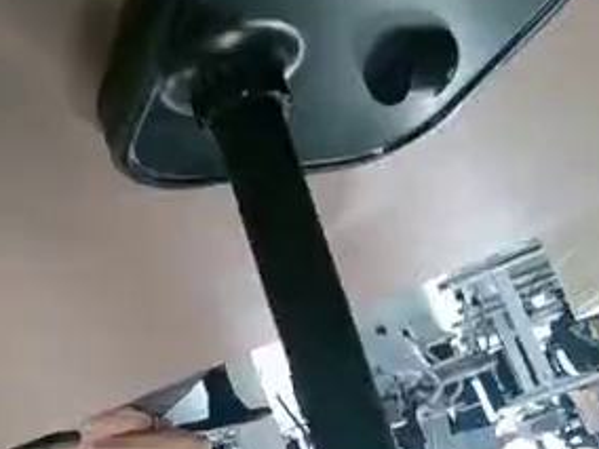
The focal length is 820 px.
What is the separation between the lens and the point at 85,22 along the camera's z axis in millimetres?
203

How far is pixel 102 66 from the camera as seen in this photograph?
222mm

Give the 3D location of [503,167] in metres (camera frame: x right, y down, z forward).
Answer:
(0.101, -0.027, 0.434)

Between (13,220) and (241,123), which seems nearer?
(241,123)

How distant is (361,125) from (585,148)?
221 mm

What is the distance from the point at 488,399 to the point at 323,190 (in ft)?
16.756

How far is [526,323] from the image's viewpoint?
16.529 ft

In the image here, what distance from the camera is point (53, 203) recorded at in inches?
11.14

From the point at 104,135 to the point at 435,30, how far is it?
0.103 m

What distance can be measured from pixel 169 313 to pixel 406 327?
4639 millimetres

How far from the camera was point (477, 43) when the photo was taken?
0.825 feet

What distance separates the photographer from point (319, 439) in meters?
0.180

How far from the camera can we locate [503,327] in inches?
202.74

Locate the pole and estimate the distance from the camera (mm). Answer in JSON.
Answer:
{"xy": [308, 329], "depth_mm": 187}

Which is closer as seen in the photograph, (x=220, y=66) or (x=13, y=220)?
(x=220, y=66)

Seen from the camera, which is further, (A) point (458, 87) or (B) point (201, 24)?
(A) point (458, 87)

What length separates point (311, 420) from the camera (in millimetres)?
183

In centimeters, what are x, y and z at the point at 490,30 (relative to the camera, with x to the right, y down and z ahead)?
(5.3, -5.4, 24.7)
